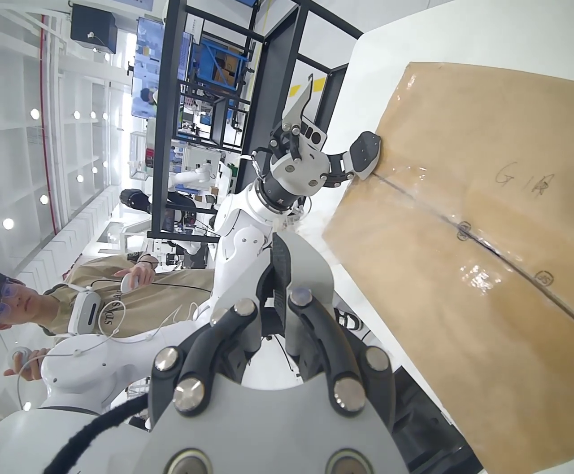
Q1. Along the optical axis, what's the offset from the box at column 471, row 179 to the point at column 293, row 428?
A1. roughly -4.3 in

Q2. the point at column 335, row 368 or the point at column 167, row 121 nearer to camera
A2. the point at column 335, row 368

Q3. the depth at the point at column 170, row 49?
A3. roughly 20.6 in

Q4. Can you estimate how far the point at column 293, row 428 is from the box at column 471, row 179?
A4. roughly 8.1 in

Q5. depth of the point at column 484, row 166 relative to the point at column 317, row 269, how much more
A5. roughly 2.3 in

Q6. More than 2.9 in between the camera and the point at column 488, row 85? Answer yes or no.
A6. yes

